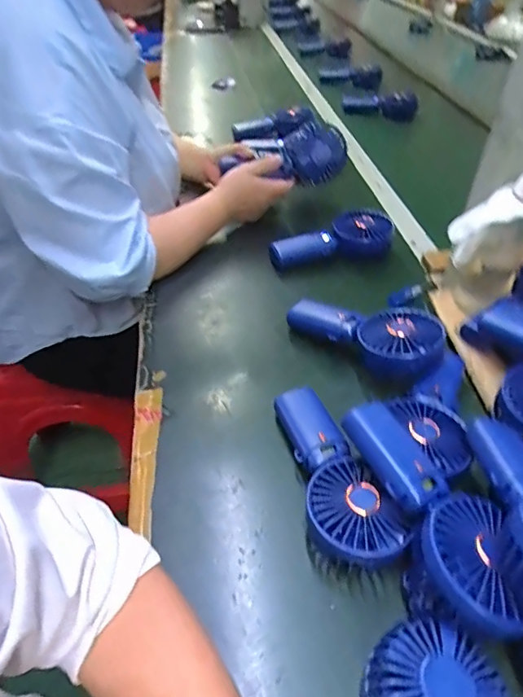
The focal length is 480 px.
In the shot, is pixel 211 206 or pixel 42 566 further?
pixel 211 206

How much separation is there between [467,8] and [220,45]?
111.6cm

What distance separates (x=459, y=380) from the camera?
49.9cm

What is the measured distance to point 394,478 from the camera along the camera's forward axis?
0.364 meters

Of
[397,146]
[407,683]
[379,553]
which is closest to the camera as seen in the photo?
[407,683]

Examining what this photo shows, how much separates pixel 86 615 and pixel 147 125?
1.907ft

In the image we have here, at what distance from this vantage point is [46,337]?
28.62 inches

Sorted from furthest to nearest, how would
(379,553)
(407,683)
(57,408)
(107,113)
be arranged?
(57,408)
(107,113)
(379,553)
(407,683)

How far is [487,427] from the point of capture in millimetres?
410

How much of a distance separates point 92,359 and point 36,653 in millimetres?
576

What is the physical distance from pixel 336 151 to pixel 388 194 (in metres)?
0.196

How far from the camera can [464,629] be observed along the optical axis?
1.035 ft

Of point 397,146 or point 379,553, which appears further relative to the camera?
point 397,146

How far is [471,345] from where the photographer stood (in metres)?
0.536

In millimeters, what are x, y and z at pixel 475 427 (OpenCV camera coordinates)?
(182, 67, 409)

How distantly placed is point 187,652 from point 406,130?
4.284ft

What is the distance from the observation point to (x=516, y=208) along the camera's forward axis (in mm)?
490

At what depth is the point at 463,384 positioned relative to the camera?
51.7cm

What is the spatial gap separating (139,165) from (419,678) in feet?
1.962

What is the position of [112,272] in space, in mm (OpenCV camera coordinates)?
(-180, -92, 579)

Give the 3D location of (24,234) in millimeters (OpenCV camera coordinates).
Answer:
(-292, -141, 592)

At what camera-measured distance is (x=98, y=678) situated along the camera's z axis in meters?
0.283

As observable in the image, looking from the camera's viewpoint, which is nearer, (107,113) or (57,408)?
(107,113)
